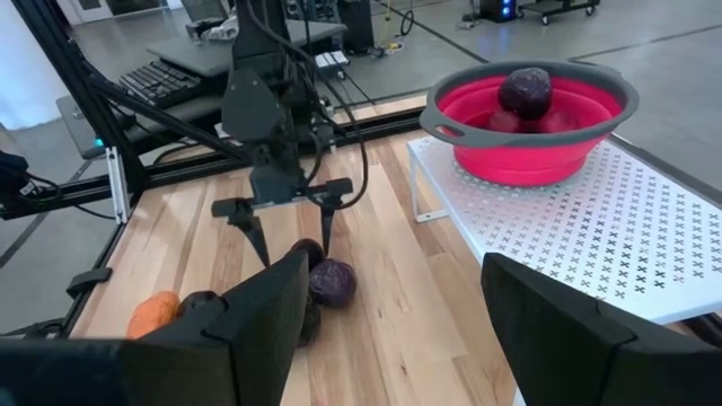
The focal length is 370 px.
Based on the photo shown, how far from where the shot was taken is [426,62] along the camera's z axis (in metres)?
3.72

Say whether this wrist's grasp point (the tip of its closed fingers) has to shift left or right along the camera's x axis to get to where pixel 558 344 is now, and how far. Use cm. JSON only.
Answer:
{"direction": "right", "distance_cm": 2.8}

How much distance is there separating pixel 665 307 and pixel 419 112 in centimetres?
66.7

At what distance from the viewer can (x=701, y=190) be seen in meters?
1.75

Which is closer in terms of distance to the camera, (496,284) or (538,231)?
(496,284)

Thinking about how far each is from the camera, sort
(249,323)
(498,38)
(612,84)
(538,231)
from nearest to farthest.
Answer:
(249,323), (538,231), (612,84), (498,38)

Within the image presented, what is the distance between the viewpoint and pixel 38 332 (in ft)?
1.62

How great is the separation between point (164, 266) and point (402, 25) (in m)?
4.94

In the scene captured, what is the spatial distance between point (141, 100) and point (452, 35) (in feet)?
14.05

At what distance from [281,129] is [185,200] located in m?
0.43

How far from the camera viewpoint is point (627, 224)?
0.33 metres

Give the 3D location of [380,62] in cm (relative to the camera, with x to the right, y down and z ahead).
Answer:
(21.4, -151.7, 392.6)

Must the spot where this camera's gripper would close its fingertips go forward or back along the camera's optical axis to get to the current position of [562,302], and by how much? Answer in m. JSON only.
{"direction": "back", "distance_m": 0.037}

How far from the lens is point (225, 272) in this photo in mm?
551

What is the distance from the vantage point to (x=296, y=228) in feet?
2.00

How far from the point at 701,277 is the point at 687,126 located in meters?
2.62

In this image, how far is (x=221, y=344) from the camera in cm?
5.7

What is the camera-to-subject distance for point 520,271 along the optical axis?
3.53 inches

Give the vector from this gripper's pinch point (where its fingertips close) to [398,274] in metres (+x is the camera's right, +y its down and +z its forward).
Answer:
(0.041, 0.079, 0.390)

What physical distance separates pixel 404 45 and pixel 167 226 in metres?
4.17

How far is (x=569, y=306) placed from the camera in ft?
0.23

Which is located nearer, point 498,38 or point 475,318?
point 475,318

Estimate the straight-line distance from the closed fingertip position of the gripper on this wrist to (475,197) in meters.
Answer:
0.30

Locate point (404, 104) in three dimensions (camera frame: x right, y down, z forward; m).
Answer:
(0.111, -0.251, 0.926)

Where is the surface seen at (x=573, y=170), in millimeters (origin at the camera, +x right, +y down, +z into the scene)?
(220, -34, 375)

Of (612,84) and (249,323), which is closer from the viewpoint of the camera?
(249,323)

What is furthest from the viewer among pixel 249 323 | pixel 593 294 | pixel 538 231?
pixel 538 231
